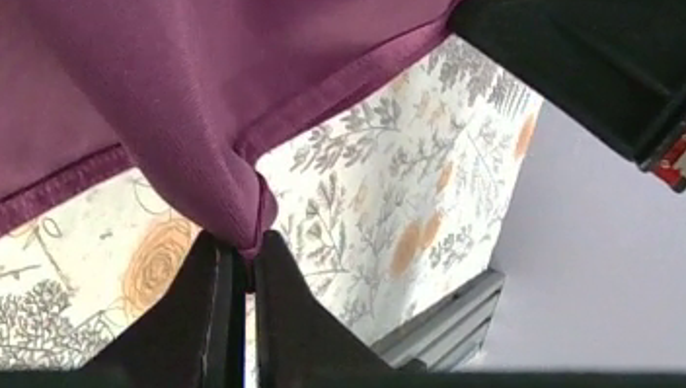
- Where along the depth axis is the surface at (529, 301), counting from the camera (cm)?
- 83.2 centimeters
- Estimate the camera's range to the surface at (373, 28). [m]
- 0.293 meters
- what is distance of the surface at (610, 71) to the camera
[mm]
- 287 millimeters
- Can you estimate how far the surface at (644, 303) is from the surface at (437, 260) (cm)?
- 27.0 centimeters
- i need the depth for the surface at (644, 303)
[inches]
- 30.9 inches
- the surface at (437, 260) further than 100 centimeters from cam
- No
